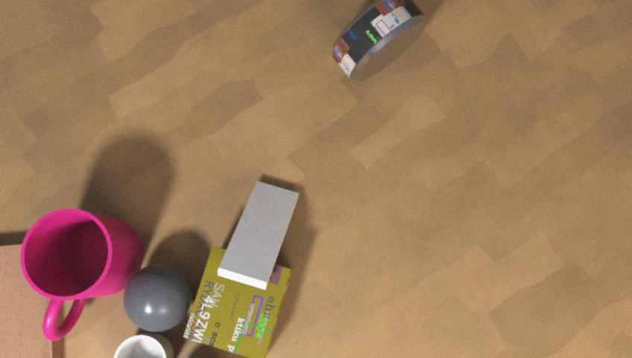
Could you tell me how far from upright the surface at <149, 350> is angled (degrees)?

90

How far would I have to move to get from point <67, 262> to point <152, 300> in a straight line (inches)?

4.4

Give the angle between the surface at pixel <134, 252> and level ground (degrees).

90

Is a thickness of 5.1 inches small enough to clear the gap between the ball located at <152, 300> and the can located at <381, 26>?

Yep.

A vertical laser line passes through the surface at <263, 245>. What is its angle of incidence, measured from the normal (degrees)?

35

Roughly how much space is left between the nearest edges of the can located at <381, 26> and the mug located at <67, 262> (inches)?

9.4

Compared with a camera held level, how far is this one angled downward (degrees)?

81

